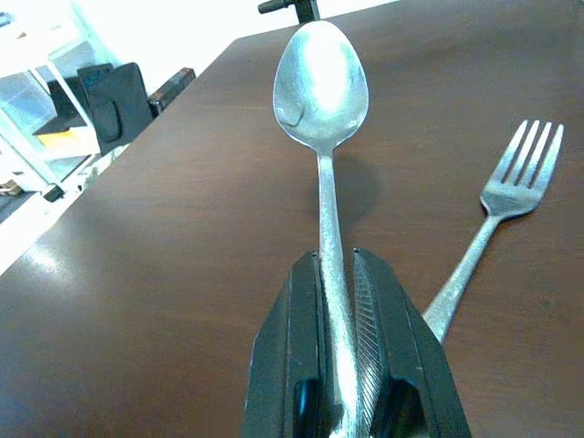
Input: Between point (386,328) and point (411,56), which is nearer the lens?
Output: point (386,328)
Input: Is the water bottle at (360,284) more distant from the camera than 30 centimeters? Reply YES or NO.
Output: This image doesn't seem to have a water bottle in it.
